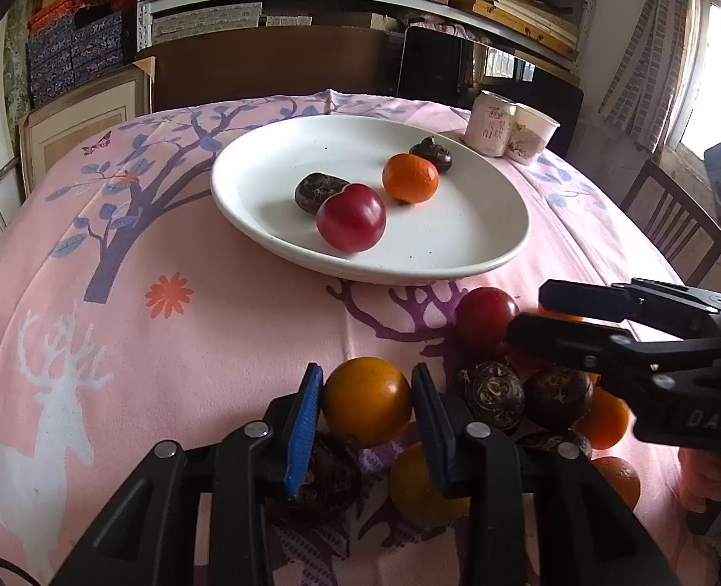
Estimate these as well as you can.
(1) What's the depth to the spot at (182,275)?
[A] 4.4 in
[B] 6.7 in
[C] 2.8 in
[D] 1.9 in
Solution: [B] 6.7 in
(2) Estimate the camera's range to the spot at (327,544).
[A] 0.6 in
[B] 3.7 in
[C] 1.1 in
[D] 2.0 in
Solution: [B] 3.7 in
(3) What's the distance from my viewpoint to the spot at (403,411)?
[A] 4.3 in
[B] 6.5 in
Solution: [A] 4.3 in
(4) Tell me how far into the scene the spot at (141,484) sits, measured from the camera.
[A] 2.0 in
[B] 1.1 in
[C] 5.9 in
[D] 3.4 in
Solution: [A] 2.0 in
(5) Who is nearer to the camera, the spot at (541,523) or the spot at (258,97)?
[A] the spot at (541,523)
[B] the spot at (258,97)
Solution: [A] the spot at (541,523)
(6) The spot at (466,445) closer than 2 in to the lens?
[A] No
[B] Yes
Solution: [A] No
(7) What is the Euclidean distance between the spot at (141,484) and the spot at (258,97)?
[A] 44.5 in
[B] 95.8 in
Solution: [A] 44.5 in
